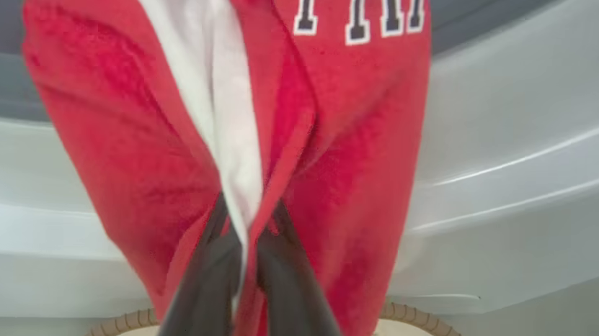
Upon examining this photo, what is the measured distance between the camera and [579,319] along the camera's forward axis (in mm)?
459

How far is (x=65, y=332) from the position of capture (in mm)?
288

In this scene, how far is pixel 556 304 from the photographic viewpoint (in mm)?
462

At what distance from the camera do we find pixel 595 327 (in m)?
0.459

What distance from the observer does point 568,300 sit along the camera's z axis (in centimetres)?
46.9

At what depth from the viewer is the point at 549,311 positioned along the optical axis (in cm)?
45.6
